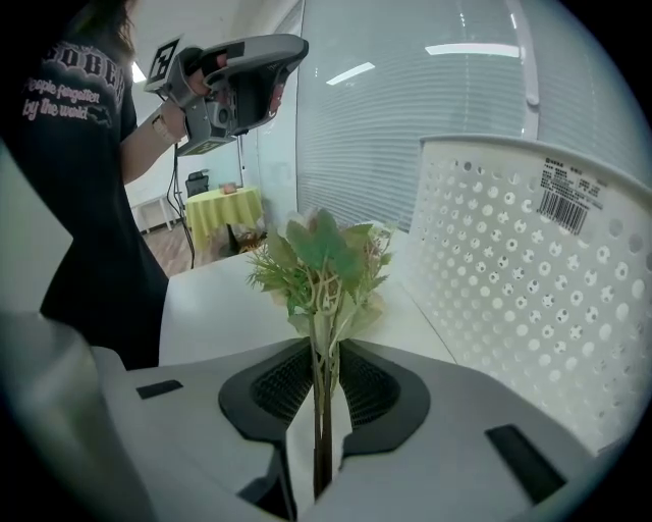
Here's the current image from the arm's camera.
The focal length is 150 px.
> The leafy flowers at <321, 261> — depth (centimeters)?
around 11.0 cm
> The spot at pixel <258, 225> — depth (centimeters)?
around 169.3 cm
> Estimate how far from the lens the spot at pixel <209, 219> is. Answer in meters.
around 1.176 m
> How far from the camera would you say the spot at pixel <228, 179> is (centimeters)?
around 232.0 cm
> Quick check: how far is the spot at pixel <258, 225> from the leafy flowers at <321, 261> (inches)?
around 71.7 in
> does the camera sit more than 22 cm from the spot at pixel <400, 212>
yes
